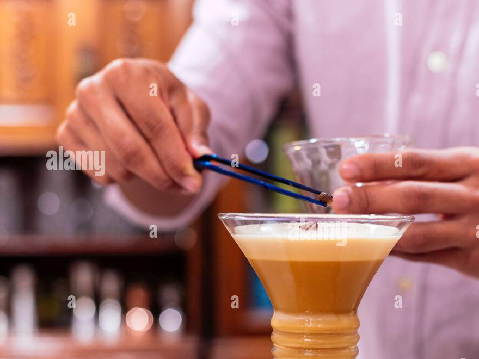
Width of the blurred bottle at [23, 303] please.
4 cm

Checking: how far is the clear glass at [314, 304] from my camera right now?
74 cm

